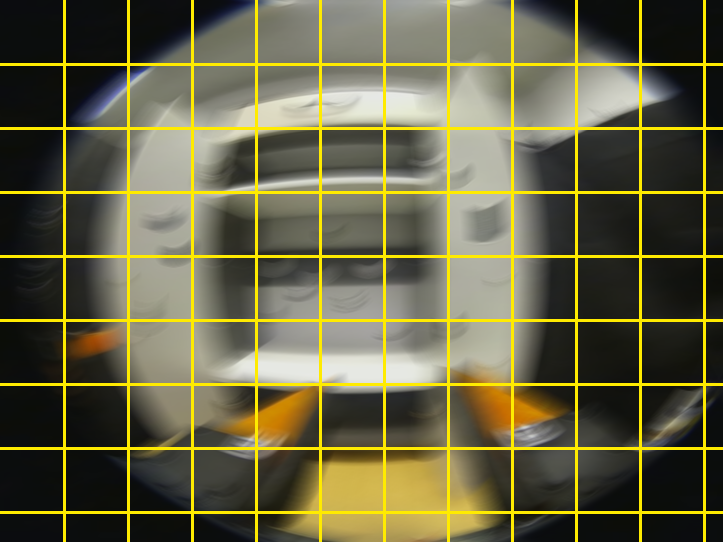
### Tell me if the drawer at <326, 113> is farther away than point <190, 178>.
Yes.

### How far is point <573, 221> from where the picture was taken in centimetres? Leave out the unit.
71.1

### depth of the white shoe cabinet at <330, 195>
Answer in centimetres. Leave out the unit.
49.7

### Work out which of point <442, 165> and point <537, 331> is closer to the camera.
point <442, 165>

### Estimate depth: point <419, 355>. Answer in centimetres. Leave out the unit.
56.3

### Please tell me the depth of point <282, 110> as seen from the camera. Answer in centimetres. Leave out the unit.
41.7

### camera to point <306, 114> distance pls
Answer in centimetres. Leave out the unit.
41.8

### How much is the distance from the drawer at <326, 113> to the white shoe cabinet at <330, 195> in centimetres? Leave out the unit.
22.0

